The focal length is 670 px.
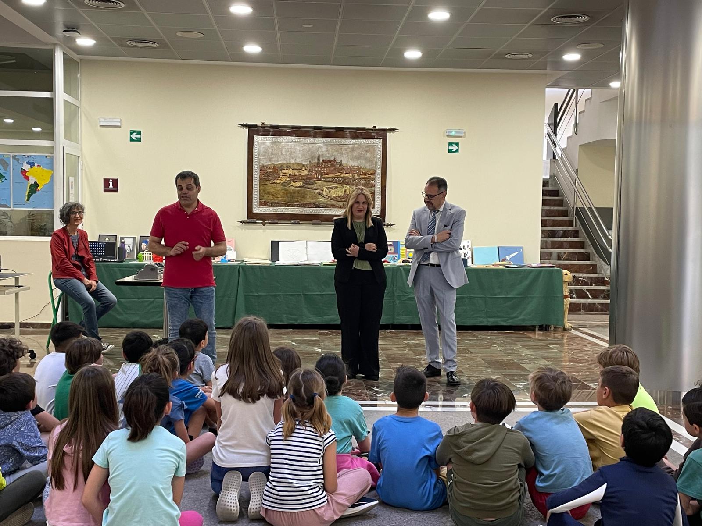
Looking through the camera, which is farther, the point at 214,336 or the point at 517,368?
the point at 517,368

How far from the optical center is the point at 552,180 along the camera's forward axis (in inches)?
495

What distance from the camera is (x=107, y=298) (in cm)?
640

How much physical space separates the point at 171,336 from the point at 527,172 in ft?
18.6

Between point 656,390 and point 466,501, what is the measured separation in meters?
2.98

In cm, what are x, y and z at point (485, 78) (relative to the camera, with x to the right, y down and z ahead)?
(175, -241, 873)

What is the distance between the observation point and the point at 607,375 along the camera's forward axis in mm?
3031

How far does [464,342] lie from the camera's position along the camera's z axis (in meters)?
7.44

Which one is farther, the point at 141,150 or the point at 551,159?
the point at 551,159

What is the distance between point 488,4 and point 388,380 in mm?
3434

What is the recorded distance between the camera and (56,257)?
601cm

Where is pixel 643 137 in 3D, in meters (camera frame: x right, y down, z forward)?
(2.19, -0.94, 5.00)

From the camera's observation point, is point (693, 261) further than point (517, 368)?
No

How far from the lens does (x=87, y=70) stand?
8336mm

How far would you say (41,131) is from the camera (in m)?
7.86

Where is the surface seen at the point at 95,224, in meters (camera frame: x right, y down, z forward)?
(-3.22, -0.48, 8.45)

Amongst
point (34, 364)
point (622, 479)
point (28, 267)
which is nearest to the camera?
point (622, 479)

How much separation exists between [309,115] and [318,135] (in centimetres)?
29

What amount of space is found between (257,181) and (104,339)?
2763 millimetres

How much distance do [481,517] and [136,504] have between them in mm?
1332

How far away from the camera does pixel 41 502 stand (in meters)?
3.01

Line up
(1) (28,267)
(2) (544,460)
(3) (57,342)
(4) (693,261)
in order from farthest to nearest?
1. (1) (28,267)
2. (4) (693,261)
3. (3) (57,342)
4. (2) (544,460)

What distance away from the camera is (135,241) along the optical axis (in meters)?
8.41
